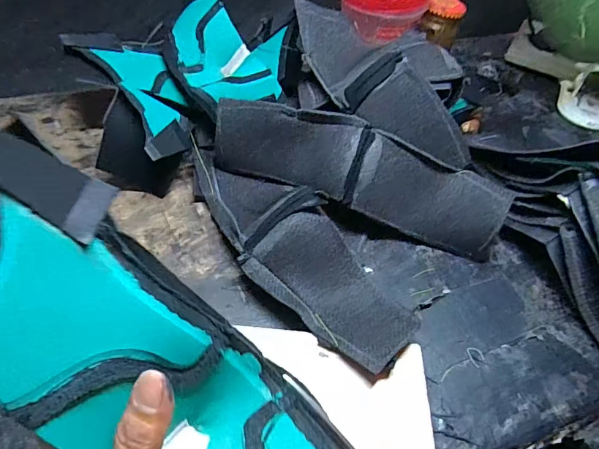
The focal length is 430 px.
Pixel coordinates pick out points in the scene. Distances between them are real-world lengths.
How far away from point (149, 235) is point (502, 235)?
0.393 meters

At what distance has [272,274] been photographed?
0.399 meters

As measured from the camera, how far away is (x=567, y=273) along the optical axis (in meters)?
0.434

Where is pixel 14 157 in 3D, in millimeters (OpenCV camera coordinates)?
(-123, -28, 186)

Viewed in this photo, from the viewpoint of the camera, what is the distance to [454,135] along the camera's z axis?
48.4cm

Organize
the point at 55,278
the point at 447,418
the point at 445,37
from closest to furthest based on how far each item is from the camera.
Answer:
the point at 55,278
the point at 447,418
the point at 445,37

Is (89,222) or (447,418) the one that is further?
(447,418)

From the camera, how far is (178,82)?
0.550 meters

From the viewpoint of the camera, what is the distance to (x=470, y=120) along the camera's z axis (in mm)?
623

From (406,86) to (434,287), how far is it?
0.210 m

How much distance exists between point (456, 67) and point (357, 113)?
12.7cm

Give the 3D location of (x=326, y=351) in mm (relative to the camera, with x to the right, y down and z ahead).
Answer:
(23, 108, 358)

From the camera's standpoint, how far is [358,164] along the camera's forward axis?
1.468 ft

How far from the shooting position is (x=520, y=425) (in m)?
0.355

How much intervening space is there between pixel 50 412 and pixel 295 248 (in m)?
0.263

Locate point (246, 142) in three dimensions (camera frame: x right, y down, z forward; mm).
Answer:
(-60, -91, 499)

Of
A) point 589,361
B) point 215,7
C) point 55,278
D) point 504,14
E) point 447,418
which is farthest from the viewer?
point 504,14

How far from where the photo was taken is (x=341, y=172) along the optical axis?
45.3 centimetres

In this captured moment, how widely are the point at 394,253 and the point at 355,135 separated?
0.132 metres

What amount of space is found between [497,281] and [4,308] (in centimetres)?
44.2

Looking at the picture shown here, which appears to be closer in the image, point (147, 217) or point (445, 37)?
point (147, 217)

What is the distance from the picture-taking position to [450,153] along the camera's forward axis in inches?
19.04

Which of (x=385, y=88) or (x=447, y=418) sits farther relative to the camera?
(x=385, y=88)
